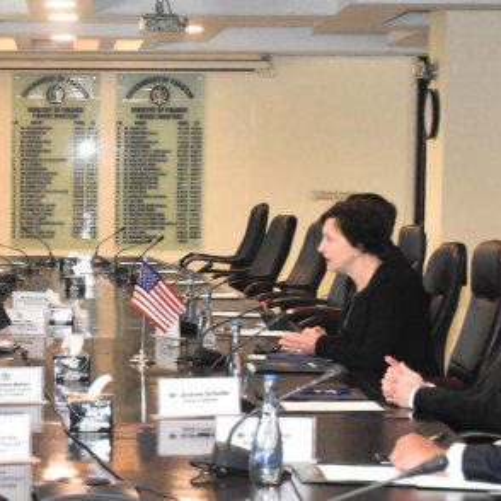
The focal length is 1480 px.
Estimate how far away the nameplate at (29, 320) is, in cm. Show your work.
Opposite edges: (3, 331), (48, 331)
Actual size ≈ 15.7 cm
Size in the image = 48 - 3 = 45 px
Depth = focal length * actual size / size in the image = 1480 * 15.7 / 45 = 516.4 cm
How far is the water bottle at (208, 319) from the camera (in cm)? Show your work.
Opposite edges: (208, 290), (208, 348)
Actual size ≈ 18.6 cm
Size in the image = 348 - 290 = 58 px
Depth = focal length * actual size / size in the image = 1480 * 18.6 / 58 = 474.6 cm
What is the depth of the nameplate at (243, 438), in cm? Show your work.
Opposite edges: (214, 438), (315, 440)
Actual size ≈ 19.8 cm
Size in the image = sqrt((315 - 214)^2 + (440 - 438)^2) = 101 px
Depth = focal length * actual size / size in the image = 1480 * 19.8 / 101 = 290.1 cm
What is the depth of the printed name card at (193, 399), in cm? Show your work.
Opposite edges: (156, 398), (241, 396)
Actual size ≈ 19.9 cm
Size in the image = sqrt((241 - 156)^2 + (398 - 396)^2) = 85 px
Depth = focal length * actual size / size in the image = 1480 * 19.9 / 85 = 346.5 cm
